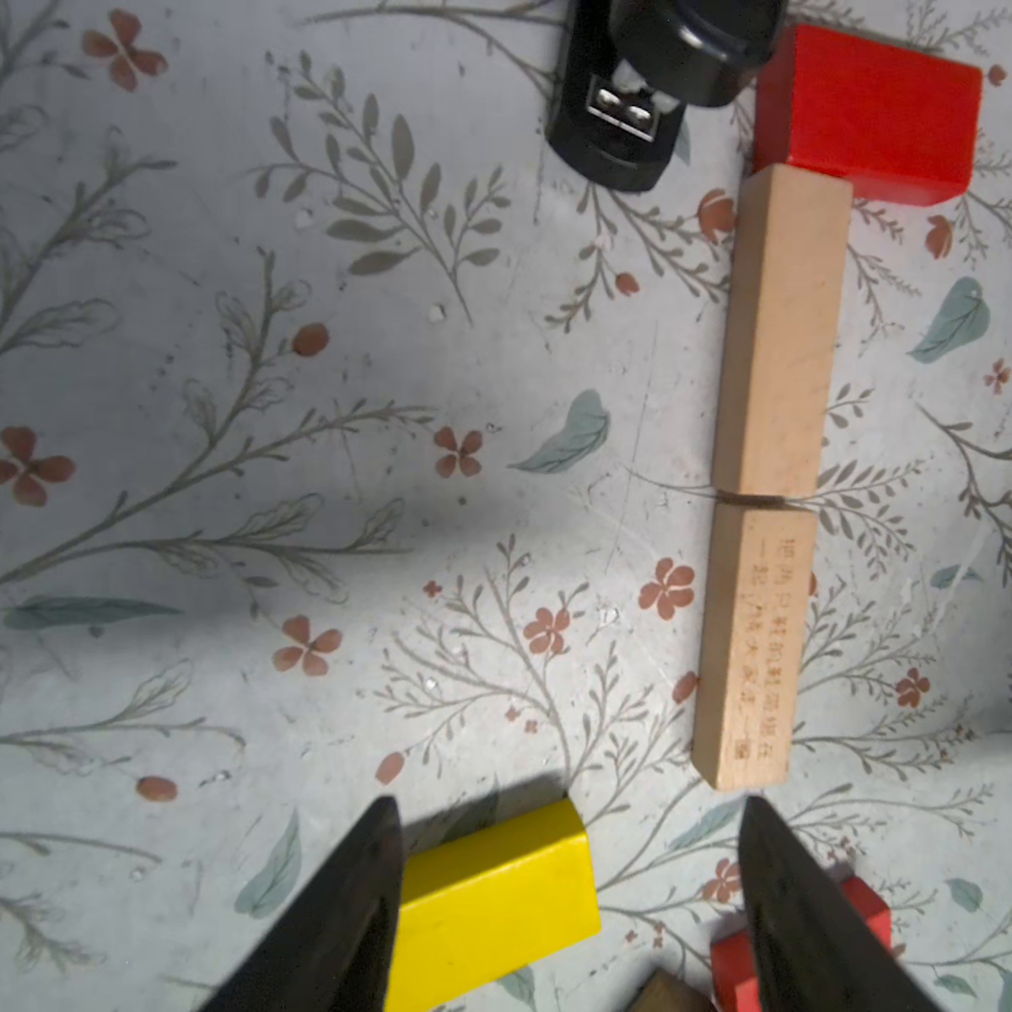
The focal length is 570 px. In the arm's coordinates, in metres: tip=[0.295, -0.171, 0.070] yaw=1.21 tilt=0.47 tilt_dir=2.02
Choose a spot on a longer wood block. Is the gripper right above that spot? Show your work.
Longer wood block: pixel (791, 201)
Going straight down, the gripper lands at: (497, 686)
Error right in the image ≈ 0.071 m
Error up in the image ≈ 0.112 m
Image right, in the arm's axes = (cos(yaw), sin(yaw)) = (cos(1.21), sin(1.21)) = (0.353, 0.936)
Image up, in the arm's axes = (-sin(yaw), cos(yaw)) = (-0.936, 0.353)
Move = error right × image right + error up × image up = 0.071 × (0.353, 0.936) + 0.112 × (-0.936, 0.353) = (-0.080, 0.106) m
Goal = tip + move = (0.295, -0.171) + (-0.080, 0.106) = (0.215, -0.065) m
Length of the move = √((-0.080)² + 0.106²) = 0.133 m
Lined up (within 0.02 m)? 0.133 ≥ 0.02, so no
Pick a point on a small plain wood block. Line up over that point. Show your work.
Small plain wood block: pixel (763, 539)
Going straight down, the gripper lands at: (497, 686)
Error right in the image ≈ 0.068 m
Error up in the image ≈ 0.034 m
Image right, in the arm's axes = (cos(yaw), sin(yaw)) = (cos(1.21), sin(1.21)) = (0.353, 0.936)
Image up, in the arm's axes = (-sin(yaw), cos(yaw)) = (-0.936, 0.353)
Move = error right × image right + error up × image up = 0.068 × (0.353, 0.936) + 0.034 × (-0.936, 0.353) = (-0.008, 0.076) m
Goal = tip + move = (0.295, -0.171) + (-0.008, 0.076) = (0.287, -0.095) m
Length of the move = √((-0.008)² + 0.076²) = 0.076 m
Lined up already (within 0.02 m)? 0.076 ≥ 0.02, so no
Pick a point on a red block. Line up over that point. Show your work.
Red block: pixel (864, 110)
Going straight down, the gripper lands at: (497, 686)
Error right in the image ≈ 0.090 m
Error up in the image ≈ 0.133 m
Image right, in the arm's axes = (cos(yaw), sin(yaw)) = (cos(1.21), sin(1.21)) = (0.353, 0.936)
Image up, in the arm's axes = (-sin(yaw), cos(yaw)) = (-0.936, 0.353)
Move = error right × image right + error up × image up = 0.090 × (0.353, 0.936) + 0.133 × (-0.936, 0.353) = (-0.093, 0.131) m
Goal = tip + move = (0.295, -0.171) + (-0.093, 0.131) = (0.202, -0.040) m
Length of the move = √((-0.093)² + 0.131²) = 0.161 m
Lined up already (within 0.02 m)? 0.161 ≥ 0.02, so no
